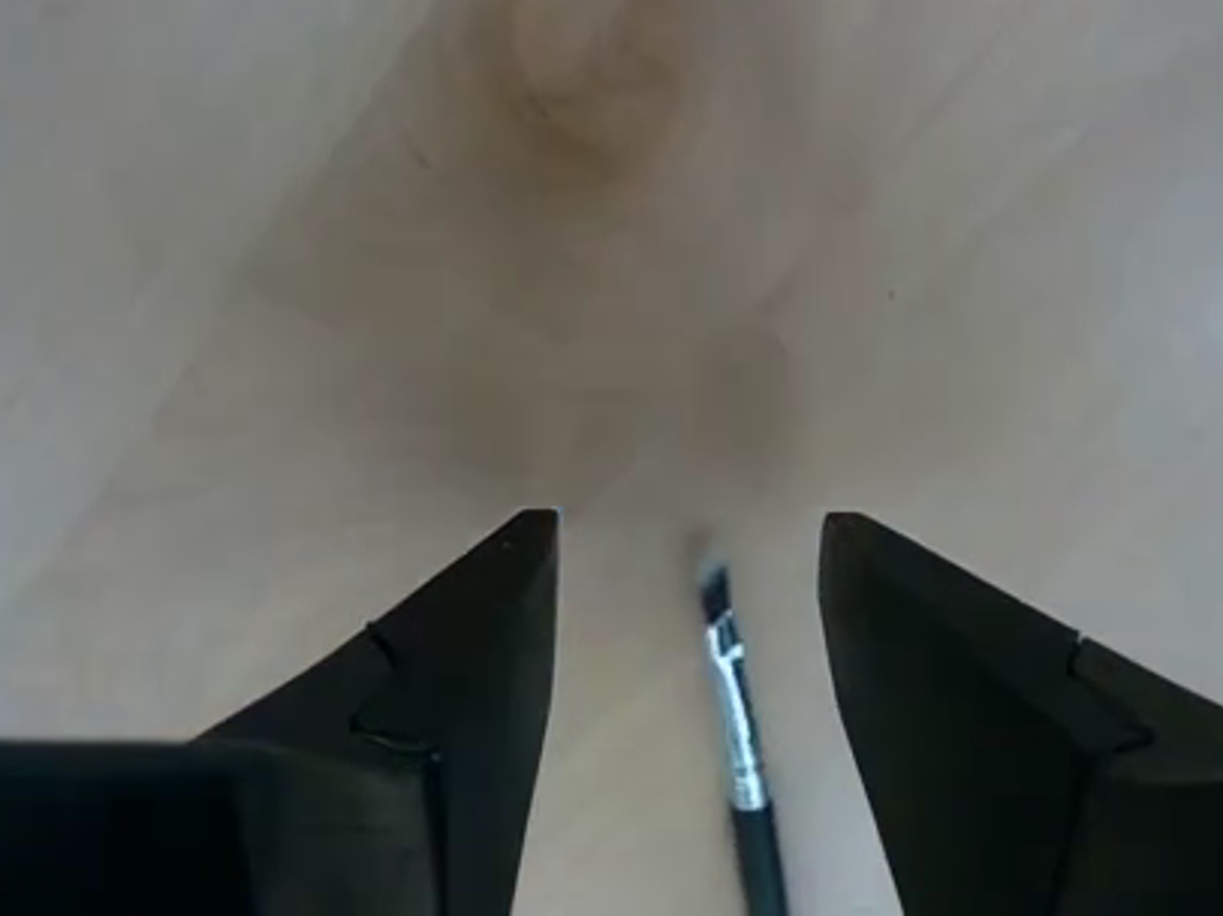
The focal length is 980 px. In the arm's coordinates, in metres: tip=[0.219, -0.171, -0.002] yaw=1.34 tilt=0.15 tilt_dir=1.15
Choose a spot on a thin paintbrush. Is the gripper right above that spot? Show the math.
Thin paintbrush: pixel (736, 718)
Where the gripper would land: (671, 519)
Error right in the image ≈ 0.009 m
Error up in the image ≈ -0.030 m
Image right, in the arm's axes = (cos(yaw), sin(yaw)) = (cos(1.34), sin(1.34)) = (0.229, 0.973)
Image up, in the arm's axes = (-sin(yaw), cos(yaw)) = (-0.973, 0.229)
Move = error right × image right + error up × image up = 0.009 × (0.229, 0.973) + (-0.030) × (-0.973, 0.229) = (0.031, 0.002) m
New position = tip + move = (0.219, -0.171) + (0.031, 0.002) = (0.250, -0.169) m
Distance to move = √(0.031² + 0.002²) = 0.031 m
Lined up (within 0.02 m)? 0.031 ≥ 0.02, so no
